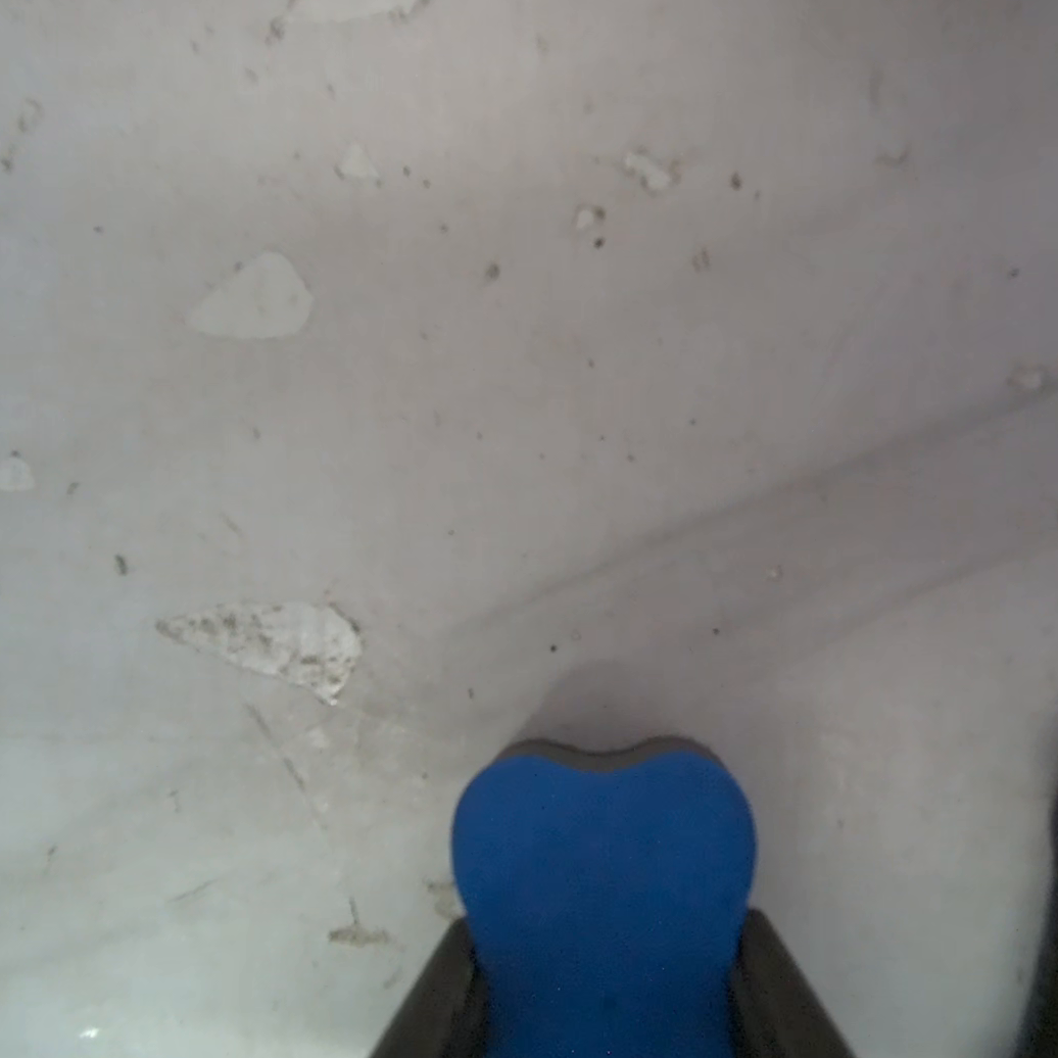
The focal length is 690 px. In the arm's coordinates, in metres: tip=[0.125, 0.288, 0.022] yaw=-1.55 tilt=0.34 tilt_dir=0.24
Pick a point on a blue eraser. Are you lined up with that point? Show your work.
Blue eraser: at (606, 917)
Spot straight below the gripper: (607, 951)
Gap right in the picture ≈ 0.001 m
Gap up in the picture ≈ 0.012 m
Picture right, in the arm's axes = (cos(yaw), sin(yaw)) = (cos(-1.55), sin(-1.55)) = (0.021, -1.000)
Picture up, in the arm's axes = (-sin(yaw), cos(yaw)) = (1.000, 0.021)
Move = gap right × picture right + gap up × picture up = 0.001 × (0.021, -1.000) + 0.012 × (1.000, 0.021) = (0.012, -0.001) m
Goal = tip + move = (0.125, 0.288) + (0.012, -0.001) = (0.137, 0.287) m
Length of the move = √(0.012² + (-0.001)²) = 0.012 m
Lined up (within 0.02 m)? 0.012 < 0.02, so yes
